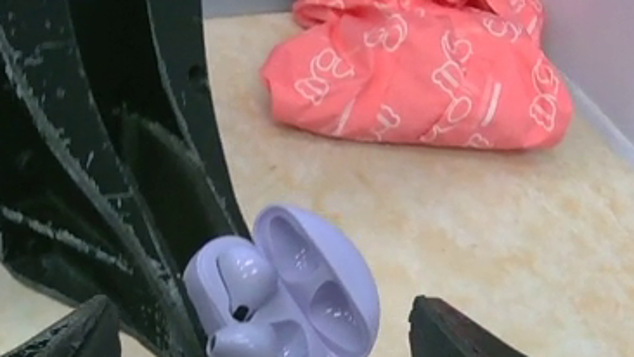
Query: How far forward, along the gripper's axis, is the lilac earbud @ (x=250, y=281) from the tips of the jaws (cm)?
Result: 1.7 cm
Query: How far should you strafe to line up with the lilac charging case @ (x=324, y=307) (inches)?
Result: 0.5 in right
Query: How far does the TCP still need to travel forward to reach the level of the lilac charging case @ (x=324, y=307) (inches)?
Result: 0.6 in
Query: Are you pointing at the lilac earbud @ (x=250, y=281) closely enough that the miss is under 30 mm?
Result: yes
